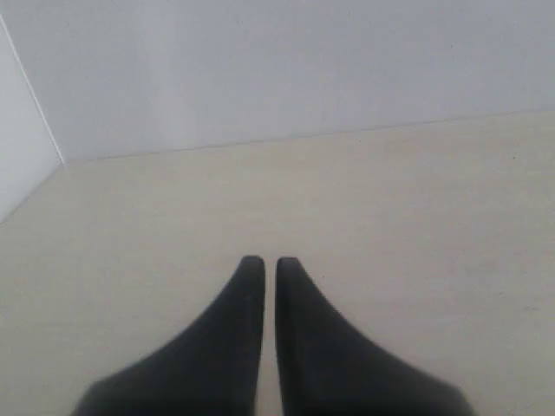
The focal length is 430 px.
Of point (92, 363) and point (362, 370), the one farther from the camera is point (92, 363).
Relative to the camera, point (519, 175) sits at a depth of 491 mm.
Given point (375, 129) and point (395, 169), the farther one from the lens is point (375, 129).
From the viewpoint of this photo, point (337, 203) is 495 mm away.
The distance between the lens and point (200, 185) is 578 mm.
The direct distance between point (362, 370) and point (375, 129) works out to 617 mm.
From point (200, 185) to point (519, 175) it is 390 mm.
